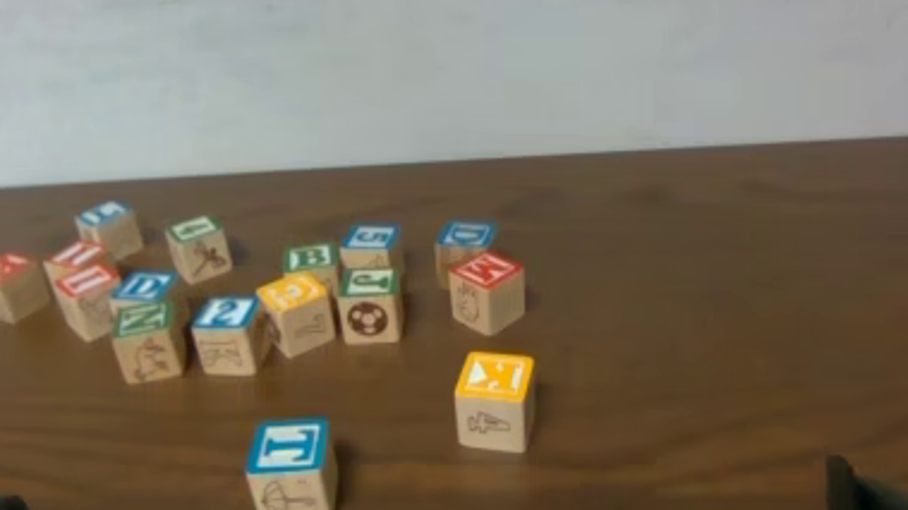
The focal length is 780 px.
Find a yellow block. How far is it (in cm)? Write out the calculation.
Position in the image: (499, 374)
Opposite edges: (462, 373), (531, 379)
Size in the image = √((531 − 462)² + (379 − 373)²) = 69 px
Actual size ≈ 3.0 cm
Distance = focal length × actual size ÷ size in the image = 780 × 3.0 ÷ 69 = 33.9 cm
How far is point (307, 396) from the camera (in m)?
0.38
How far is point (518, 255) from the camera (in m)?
0.48
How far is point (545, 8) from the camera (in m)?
0.56
